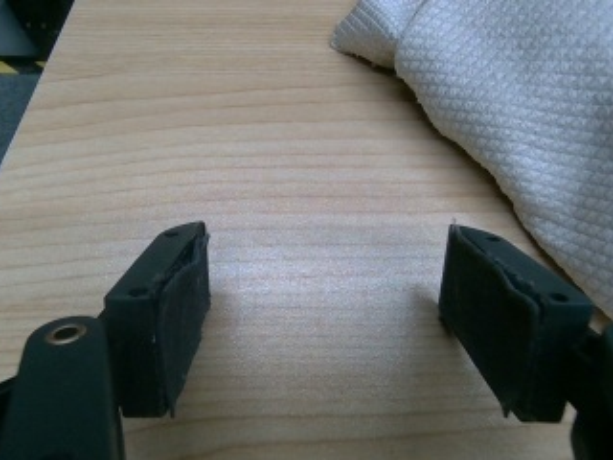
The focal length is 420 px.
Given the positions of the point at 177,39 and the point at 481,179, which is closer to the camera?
the point at 481,179

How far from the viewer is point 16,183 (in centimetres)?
12.1

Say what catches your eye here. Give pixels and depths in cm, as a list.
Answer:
- cloth (550, 123): 12.3 cm

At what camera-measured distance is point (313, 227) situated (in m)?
0.118

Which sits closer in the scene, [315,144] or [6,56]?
[315,144]

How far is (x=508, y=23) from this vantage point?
0.423 ft

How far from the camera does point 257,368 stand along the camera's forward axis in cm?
10.0

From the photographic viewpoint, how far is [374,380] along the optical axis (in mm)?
100

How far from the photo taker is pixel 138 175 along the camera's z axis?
124 millimetres

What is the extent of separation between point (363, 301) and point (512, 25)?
0.314 feet

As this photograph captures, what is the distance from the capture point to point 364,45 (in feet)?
0.490

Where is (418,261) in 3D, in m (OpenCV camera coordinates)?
(0.031, 0.009, 0.116)

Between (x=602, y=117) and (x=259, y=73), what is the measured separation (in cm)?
10.6

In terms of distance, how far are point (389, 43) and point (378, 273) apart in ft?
0.261

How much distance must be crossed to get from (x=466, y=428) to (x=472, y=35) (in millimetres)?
114

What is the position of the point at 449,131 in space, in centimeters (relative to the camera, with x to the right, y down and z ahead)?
(4.6, -3.2, 13.6)

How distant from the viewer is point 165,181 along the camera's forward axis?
123 millimetres
